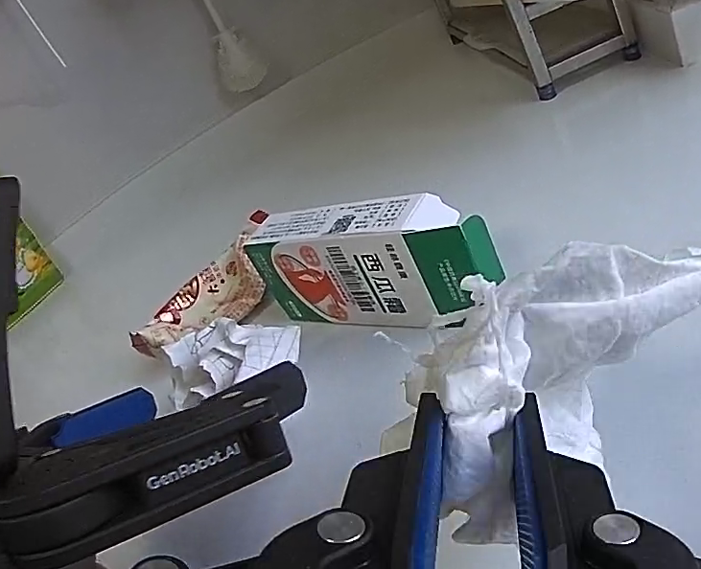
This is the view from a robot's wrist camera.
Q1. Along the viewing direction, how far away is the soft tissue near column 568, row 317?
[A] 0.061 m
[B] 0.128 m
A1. [B] 0.128 m

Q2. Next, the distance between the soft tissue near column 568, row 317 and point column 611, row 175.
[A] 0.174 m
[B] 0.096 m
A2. [A] 0.174 m

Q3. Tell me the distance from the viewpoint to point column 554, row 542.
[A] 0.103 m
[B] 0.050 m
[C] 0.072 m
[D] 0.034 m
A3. [C] 0.072 m

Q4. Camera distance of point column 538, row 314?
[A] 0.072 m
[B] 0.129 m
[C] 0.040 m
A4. [B] 0.129 m

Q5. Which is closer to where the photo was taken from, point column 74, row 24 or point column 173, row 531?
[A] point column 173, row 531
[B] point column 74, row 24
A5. [A] point column 173, row 531

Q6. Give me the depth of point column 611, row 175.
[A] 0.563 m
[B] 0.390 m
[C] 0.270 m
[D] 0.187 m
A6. [C] 0.270 m

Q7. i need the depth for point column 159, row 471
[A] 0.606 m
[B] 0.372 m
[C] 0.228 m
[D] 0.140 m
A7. [D] 0.140 m

